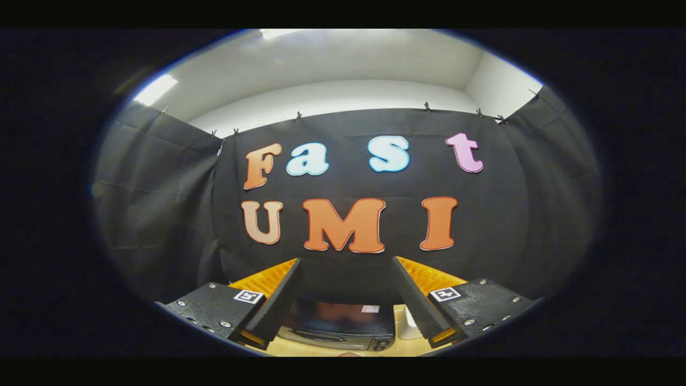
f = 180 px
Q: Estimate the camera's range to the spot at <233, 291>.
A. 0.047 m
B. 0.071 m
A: B
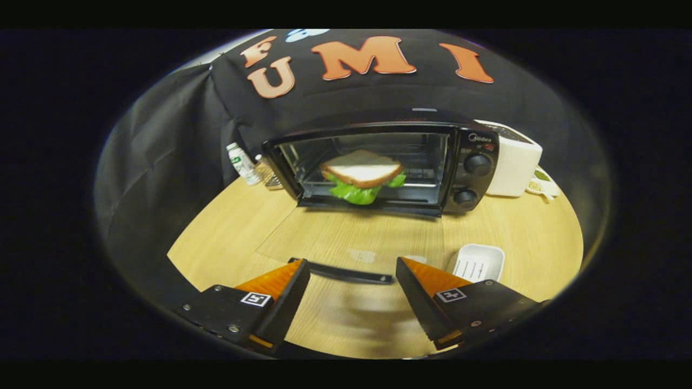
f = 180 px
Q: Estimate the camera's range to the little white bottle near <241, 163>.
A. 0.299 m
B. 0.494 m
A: B
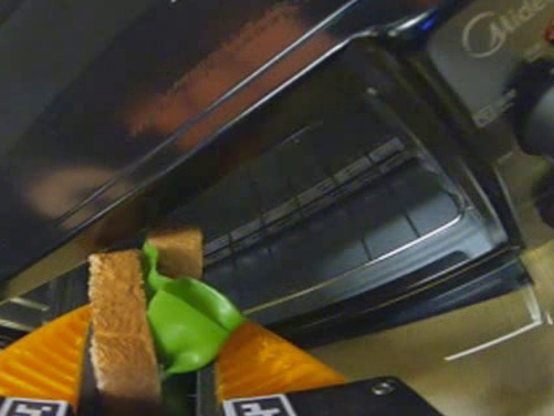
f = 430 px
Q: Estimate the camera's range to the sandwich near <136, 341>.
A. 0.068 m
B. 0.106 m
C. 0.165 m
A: B
